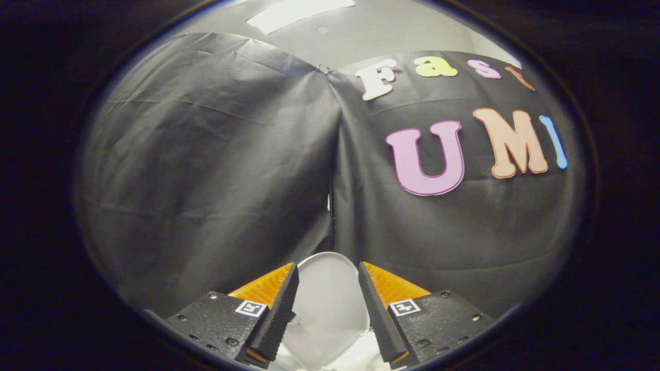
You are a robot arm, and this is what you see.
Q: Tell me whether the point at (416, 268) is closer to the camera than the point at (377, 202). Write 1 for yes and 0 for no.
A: 1
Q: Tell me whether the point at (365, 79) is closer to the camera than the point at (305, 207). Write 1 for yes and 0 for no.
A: 0
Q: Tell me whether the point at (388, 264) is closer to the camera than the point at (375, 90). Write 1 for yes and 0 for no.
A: 1
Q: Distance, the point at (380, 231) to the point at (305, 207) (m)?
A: 0.297
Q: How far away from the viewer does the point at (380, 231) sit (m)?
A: 0.592
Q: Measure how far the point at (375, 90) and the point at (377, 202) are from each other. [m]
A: 0.742
